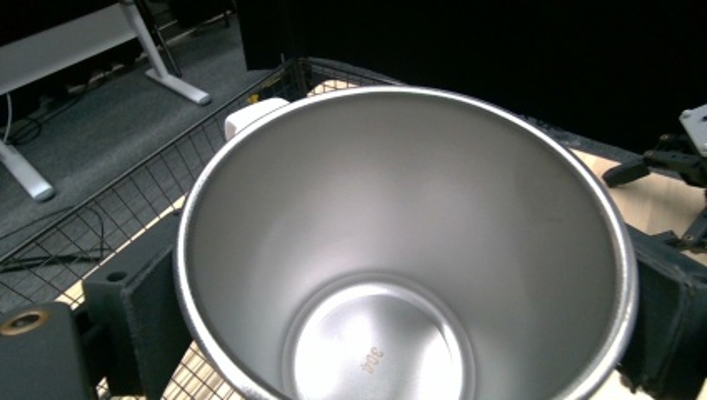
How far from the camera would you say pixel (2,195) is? ~4.7 ft
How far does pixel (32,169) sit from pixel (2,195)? ~0.5 ft
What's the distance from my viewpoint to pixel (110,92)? ~6.4 ft
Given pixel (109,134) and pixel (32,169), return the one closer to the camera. Pixel (32,169)
